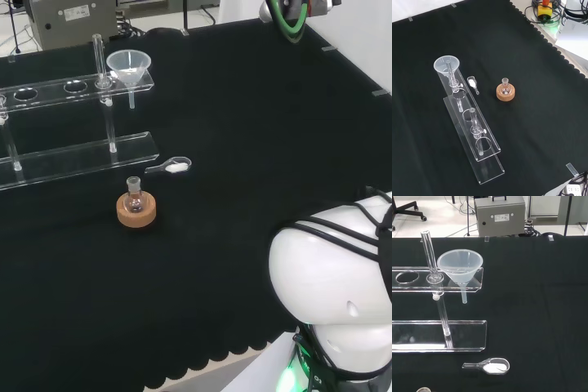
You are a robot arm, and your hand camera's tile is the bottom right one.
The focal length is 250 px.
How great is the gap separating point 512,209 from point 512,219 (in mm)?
83

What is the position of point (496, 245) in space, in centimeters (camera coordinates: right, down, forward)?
(2.6, -19.6, 100.8)

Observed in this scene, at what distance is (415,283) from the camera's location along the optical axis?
516mm

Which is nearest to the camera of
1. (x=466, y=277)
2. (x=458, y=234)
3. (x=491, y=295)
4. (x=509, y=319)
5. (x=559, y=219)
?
(x=466, y=277)

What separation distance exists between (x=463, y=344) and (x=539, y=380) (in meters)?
0.201

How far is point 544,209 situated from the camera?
264.6 cm

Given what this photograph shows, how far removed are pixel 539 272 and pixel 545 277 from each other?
2.9 cm

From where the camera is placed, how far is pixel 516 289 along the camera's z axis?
78.7 cm

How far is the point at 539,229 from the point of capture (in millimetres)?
2532

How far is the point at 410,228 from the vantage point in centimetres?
268.1

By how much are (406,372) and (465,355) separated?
0.134m

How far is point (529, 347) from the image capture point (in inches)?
24.09

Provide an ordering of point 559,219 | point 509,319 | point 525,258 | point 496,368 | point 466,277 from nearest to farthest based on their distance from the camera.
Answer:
point 466,277 → point 496,368 → point 509,319 → point 525,258 → point 559,219

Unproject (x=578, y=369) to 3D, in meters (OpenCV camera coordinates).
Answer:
(0.200, 0.172, 0.560)

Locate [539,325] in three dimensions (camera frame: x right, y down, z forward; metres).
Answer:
(0.132, 0.086, 0.664)

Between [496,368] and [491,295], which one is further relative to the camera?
[491,295]

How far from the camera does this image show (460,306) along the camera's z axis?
28.97 inches

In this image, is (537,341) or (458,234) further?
(458,234)

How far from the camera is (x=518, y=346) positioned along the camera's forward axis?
0.614 m

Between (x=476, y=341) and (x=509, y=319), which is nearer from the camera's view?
(x=476, y=341)

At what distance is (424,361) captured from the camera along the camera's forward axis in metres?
0.592

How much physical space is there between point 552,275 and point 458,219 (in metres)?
2.209

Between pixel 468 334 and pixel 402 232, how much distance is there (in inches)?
88.54
